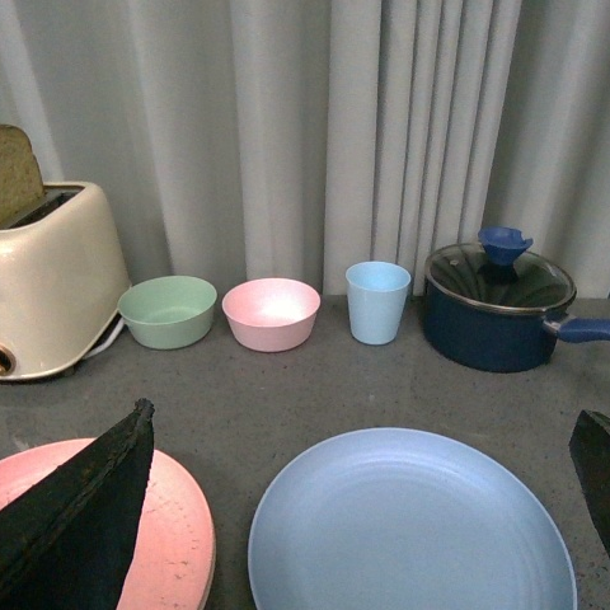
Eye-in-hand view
To slide the pink plate at pixel (x=173, y=559) away from the centre of the photo, which side of it should you push on, left or right?
(A) right (B) left
Answer: A
Counting pixel columns from the left edge, does the pink plate at pixel (x=173, y=559) come after the middle column?
(A) yes (B) no
Answer: B
